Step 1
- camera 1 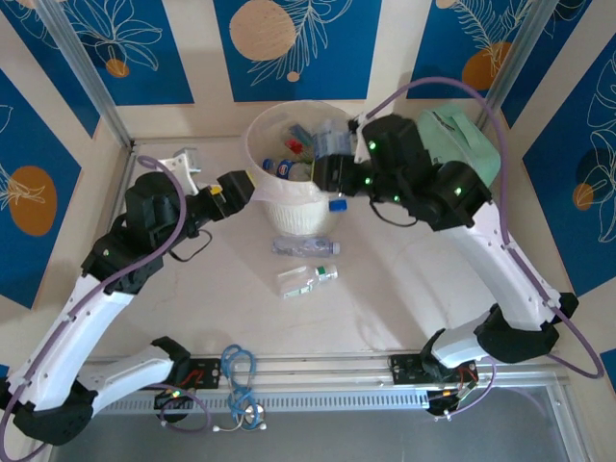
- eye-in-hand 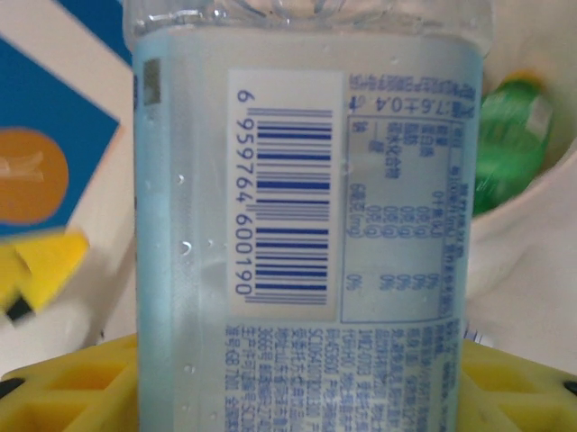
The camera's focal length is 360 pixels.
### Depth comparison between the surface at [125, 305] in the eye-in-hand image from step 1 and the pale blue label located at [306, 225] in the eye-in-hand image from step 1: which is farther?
surface at [125, 305] in the eye-in-hand image from step 1

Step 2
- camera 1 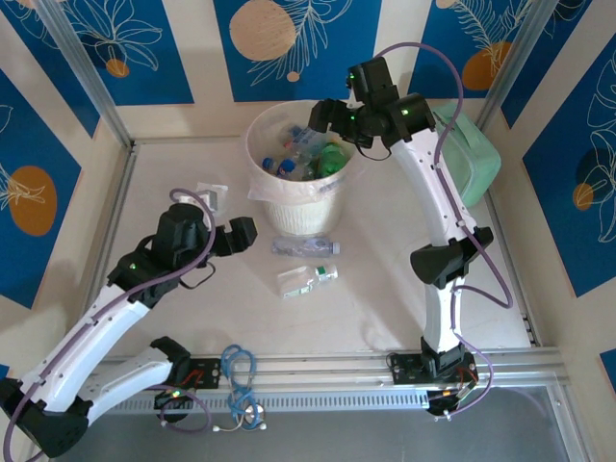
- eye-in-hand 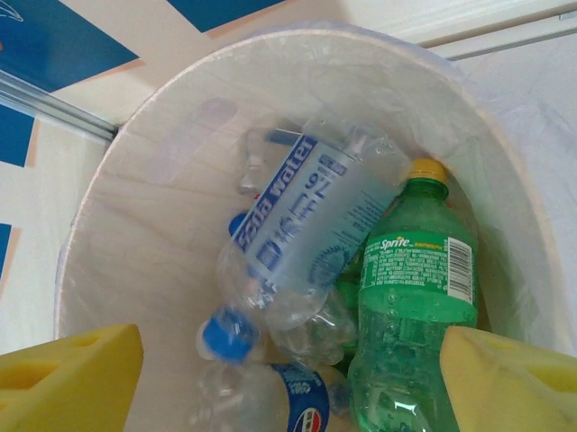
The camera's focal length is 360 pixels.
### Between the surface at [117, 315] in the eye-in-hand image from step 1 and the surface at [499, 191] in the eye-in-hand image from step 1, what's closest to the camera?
surface at [499, 191] in the eye-in-hand image from step 1

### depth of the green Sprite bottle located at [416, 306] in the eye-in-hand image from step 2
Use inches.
6.6

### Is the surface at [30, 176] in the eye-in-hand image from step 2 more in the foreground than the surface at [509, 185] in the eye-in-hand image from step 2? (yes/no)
No

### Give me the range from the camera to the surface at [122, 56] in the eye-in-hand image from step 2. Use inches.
21.0

